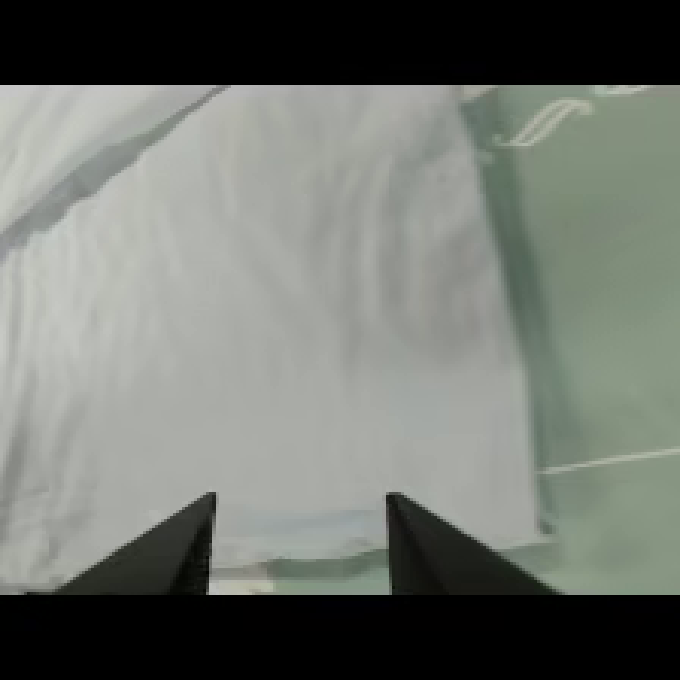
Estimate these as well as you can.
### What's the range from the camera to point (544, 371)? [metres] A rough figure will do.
About 0.25 m.

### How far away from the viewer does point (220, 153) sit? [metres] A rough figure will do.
About 0.34 m.

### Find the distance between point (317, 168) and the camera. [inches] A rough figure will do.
About 12 in.

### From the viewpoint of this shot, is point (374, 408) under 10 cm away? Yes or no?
No.

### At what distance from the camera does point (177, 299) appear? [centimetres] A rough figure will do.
About 37 cm.

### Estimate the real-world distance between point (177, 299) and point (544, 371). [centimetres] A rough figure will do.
About 20 cm.

